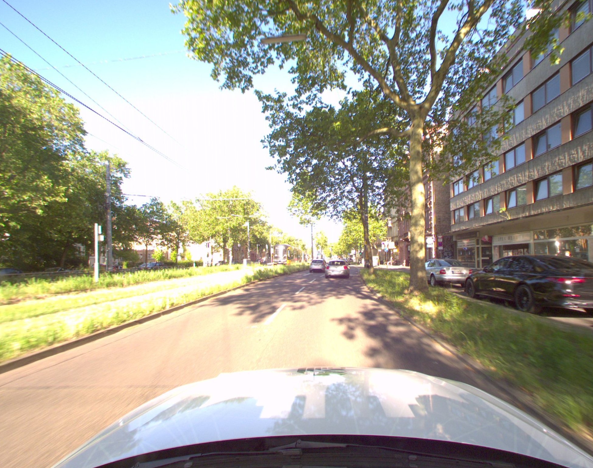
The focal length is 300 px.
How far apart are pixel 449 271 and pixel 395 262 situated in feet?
140

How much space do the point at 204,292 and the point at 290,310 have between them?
187 inches

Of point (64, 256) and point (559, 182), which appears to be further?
point (64, 256)

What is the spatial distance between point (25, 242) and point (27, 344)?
140ft

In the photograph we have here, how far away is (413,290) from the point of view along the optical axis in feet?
31.8

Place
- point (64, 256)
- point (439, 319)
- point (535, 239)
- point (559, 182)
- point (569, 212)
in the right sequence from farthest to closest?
point (64, 256) → point (535, 239) → point (559, 182) → point (569, 212) → point (439, 319)

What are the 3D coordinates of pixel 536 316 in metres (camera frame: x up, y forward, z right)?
(-1.82, 6.14, 5.38)

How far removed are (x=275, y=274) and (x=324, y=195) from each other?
7334 millimetres

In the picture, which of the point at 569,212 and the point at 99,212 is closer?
the point at 569,212

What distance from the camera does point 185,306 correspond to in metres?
9.33

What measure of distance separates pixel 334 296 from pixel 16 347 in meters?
9.03

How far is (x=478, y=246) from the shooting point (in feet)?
81.8

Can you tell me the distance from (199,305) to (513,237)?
21.2 metres

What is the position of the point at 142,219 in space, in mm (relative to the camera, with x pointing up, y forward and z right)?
(1495, 36021, -17705)

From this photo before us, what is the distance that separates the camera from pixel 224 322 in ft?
23.5

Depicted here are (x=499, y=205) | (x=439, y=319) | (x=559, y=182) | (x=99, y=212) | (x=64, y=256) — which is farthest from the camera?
(x=64, y=256)

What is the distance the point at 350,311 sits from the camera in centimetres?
820

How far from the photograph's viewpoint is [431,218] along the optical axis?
118 feet

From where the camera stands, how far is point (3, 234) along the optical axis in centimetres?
3151

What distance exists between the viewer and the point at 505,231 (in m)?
21.0

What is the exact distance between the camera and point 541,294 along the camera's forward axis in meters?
6.16

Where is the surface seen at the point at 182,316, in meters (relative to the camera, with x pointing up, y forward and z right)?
(-2.23, 8.08, -3.02)

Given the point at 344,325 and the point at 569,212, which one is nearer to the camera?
the point at 344,325
